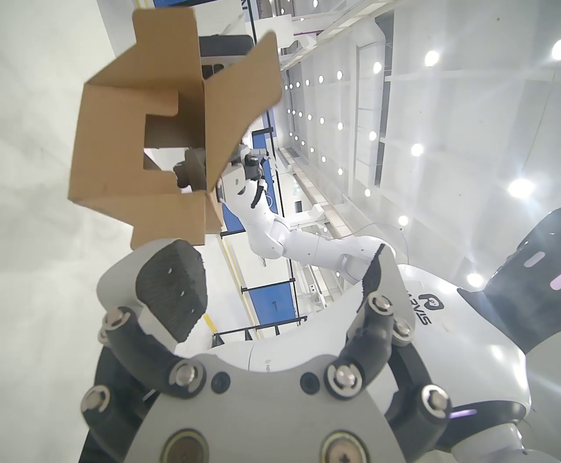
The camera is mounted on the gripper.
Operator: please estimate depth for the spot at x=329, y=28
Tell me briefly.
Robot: Roughly 15.1 ft from the viewpoint.
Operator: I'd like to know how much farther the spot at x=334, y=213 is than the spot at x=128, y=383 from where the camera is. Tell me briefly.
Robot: Around 21.1 ft deeper.
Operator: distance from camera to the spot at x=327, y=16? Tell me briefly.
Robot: 14.7 ft, roughly.
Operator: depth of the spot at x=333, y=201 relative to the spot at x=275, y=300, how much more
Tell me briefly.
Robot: About 9.9 ft.
